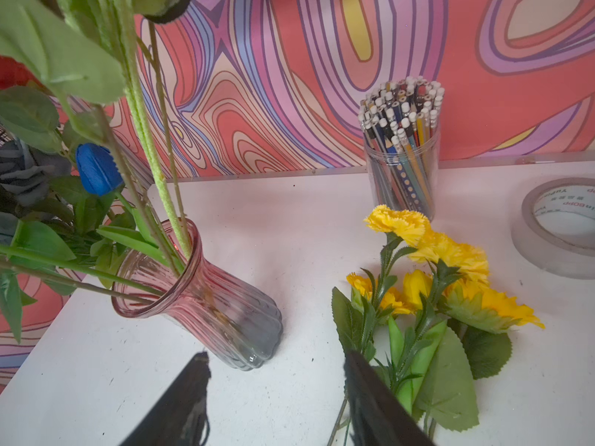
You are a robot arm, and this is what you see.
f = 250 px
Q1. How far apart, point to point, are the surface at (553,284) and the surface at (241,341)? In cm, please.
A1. My estimate is 36.9 cm.

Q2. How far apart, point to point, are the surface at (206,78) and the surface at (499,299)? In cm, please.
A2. My estimate is 57.4 cm.

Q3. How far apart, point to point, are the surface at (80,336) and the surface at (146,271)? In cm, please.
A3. My estimate is 46.5 cm.

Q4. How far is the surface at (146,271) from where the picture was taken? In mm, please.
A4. About 253 mm.

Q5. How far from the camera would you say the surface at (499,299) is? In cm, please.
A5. Looks like 25.7 cm.

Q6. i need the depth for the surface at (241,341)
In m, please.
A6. Roughly 0.313 m.

